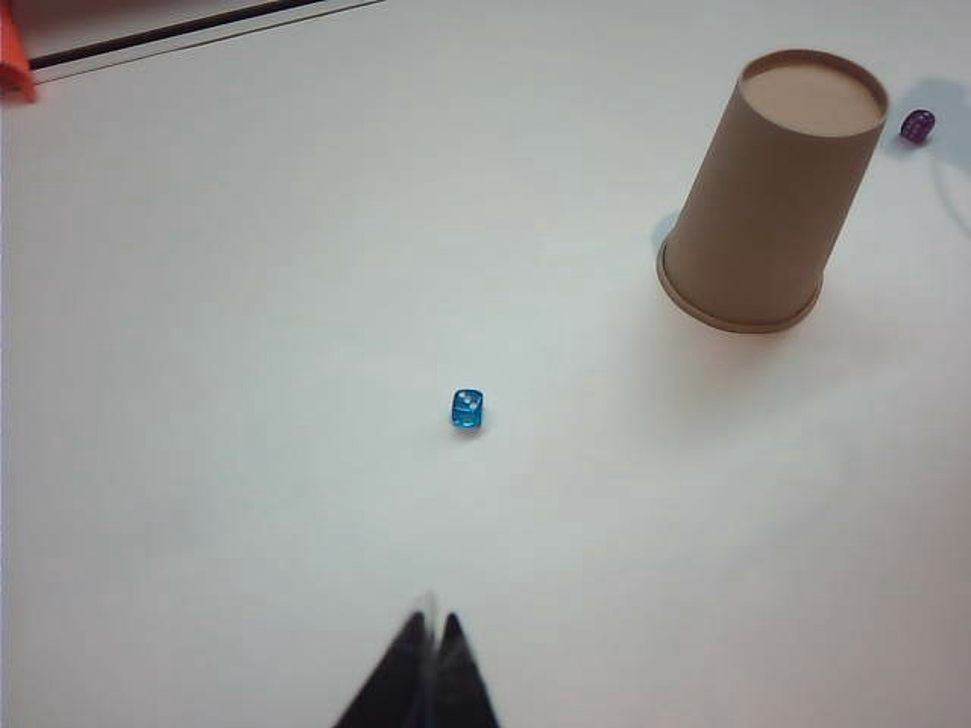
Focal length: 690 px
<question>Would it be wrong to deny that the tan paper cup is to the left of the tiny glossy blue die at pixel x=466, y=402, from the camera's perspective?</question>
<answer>No.</answer>
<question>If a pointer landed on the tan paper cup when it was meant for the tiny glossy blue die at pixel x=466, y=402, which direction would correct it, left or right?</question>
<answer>Left.</answer>
